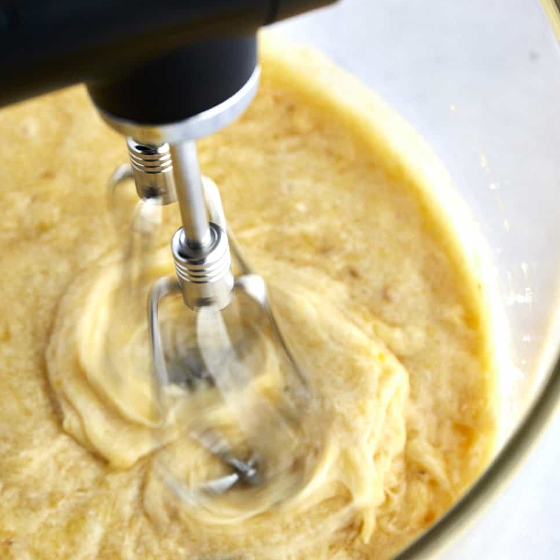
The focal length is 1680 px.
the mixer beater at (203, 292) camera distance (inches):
18.5
